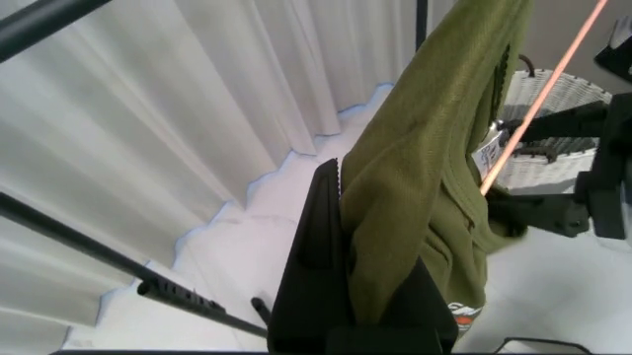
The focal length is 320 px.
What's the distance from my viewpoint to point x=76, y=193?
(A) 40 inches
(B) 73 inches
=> (A)
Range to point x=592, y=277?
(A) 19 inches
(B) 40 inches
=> (B)
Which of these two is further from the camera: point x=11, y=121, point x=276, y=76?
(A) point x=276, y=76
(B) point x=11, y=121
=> (A)
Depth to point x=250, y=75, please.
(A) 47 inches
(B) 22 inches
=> (A)
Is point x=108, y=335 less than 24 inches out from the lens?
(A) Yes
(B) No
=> (B)
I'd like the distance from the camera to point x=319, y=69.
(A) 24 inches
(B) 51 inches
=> (B)
